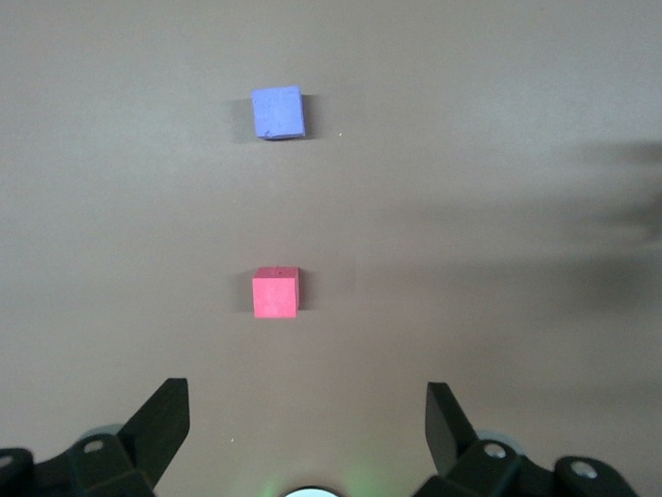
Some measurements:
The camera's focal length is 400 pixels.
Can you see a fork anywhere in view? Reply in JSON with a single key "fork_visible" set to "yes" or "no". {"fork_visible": "no"}
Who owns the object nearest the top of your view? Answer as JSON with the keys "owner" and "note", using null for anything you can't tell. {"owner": null, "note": "I can't tell who owns the blue cube from a photo."}
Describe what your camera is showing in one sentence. A blue cube and a pink cube sit apart on a plain grey surface, with two black gripper fingers at the bottom corners and part of a bright round shape between them at the bottom edge.
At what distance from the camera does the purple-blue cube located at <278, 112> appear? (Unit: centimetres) 51.9
